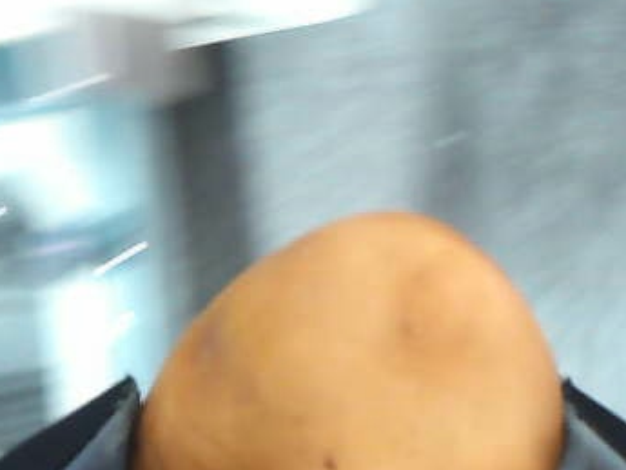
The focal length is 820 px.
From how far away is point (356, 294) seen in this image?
10.1 cm

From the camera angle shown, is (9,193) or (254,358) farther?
(9,193)

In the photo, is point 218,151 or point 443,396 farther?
point 218,151

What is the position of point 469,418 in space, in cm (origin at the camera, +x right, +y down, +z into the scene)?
(1.9, 2.2, 9.7)

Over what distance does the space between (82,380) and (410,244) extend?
204mm

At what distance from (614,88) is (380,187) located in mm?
66

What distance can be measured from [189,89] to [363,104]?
0.057m

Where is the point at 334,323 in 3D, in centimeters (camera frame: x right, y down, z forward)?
(0.3, 1.1, 9.9)

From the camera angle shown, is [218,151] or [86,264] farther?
[86,264]

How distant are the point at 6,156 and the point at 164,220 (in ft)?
0.219

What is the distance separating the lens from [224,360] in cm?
10.2

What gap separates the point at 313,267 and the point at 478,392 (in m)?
0.026

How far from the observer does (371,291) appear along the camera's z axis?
10.2 cm

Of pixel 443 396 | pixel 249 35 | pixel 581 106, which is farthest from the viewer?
pixel 249 35

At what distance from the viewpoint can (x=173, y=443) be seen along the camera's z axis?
0.338 feet

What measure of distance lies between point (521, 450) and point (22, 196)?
0.743 feet

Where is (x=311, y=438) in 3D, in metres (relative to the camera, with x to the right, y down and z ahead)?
(0.000, 0.023, 0.094)

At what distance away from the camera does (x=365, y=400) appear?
9.5cm

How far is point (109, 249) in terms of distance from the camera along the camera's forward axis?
271mm

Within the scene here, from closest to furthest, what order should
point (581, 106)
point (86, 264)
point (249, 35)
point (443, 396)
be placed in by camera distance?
point (443, 396) → point (581, 106) → point (249, 35) → point (86, 264)

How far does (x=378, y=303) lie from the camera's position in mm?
100

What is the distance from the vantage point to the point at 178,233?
25.7cm

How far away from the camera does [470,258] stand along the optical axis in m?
0.111
